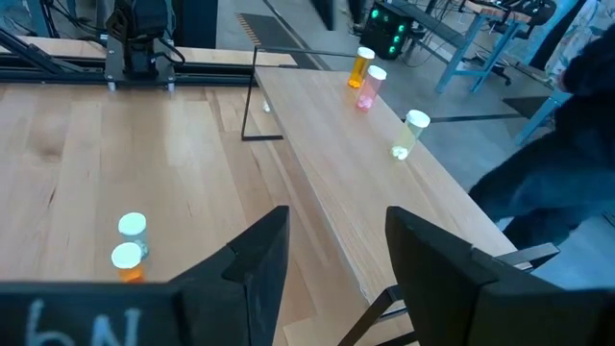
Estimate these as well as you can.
### Hand placement for shoving the pink bottle at (377, 73) toward the gripper: left or right side of it, from the camera's view?
right

### If the robot was trying to centre the pale yellow bottle at (417, 121), did its aim overshoot to the right?
no

